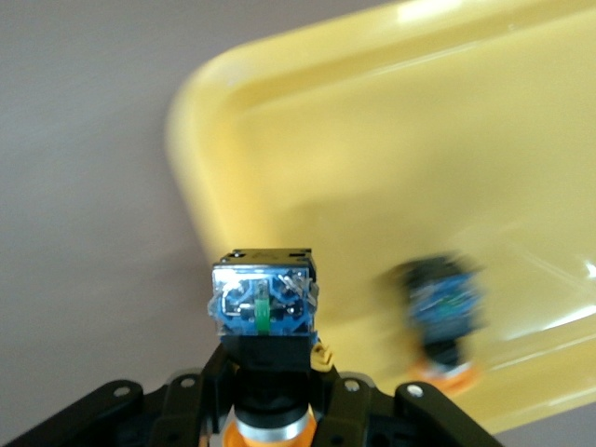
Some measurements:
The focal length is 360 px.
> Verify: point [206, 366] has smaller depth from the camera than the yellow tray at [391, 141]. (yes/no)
yes
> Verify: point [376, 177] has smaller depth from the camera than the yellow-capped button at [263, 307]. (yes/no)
no
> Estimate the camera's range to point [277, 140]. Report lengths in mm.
187 mm, roughly.
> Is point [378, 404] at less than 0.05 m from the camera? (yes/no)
no
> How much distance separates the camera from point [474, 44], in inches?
Looks like 7.2 in.
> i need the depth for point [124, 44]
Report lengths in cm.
16.6 cm or so.
